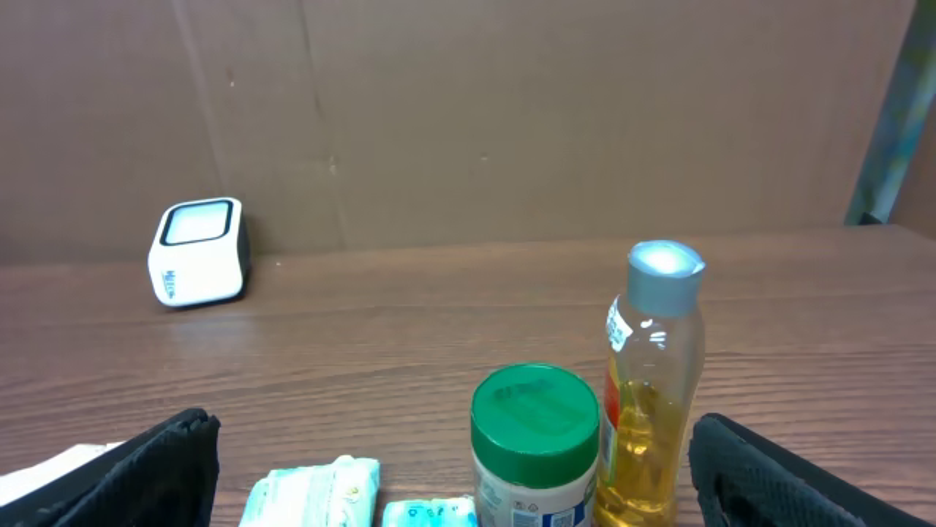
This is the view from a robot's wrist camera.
**how far r the fingers from the tissue packet near x=323, y=496
In m, please.**
0.202 m

